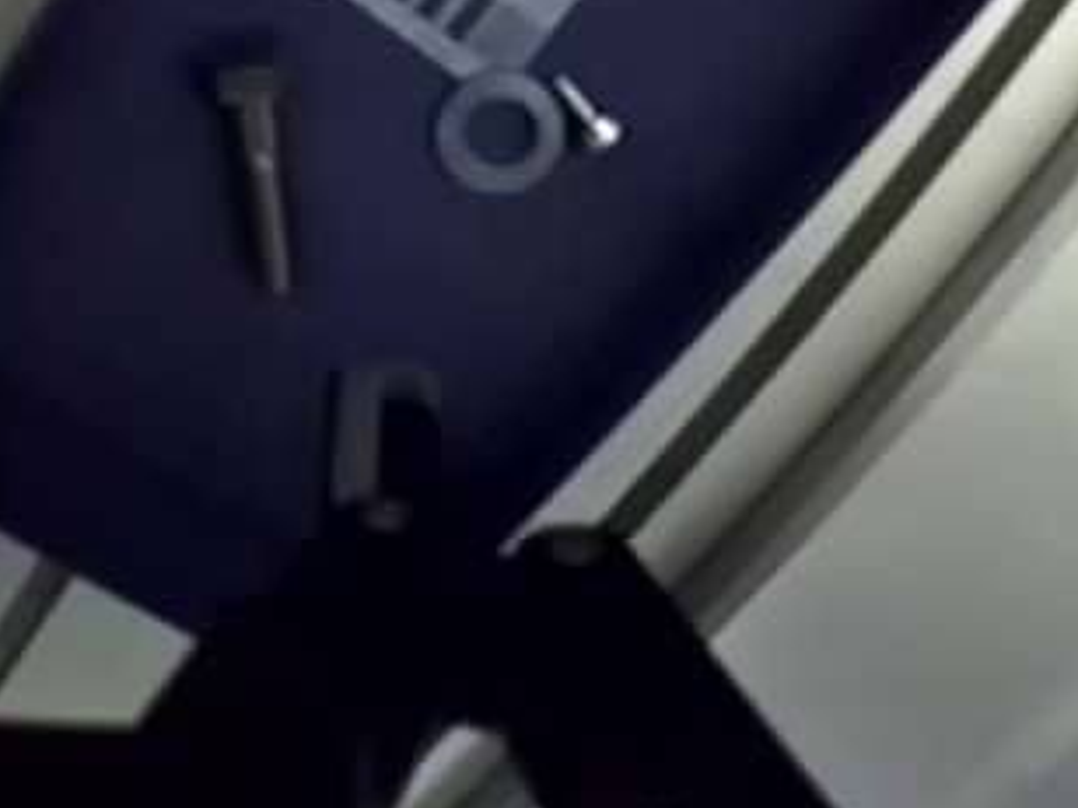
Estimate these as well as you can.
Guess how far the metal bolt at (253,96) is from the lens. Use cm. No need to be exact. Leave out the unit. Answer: 22
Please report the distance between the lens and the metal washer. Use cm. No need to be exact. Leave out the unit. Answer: 24
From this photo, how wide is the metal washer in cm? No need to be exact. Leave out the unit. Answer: 2
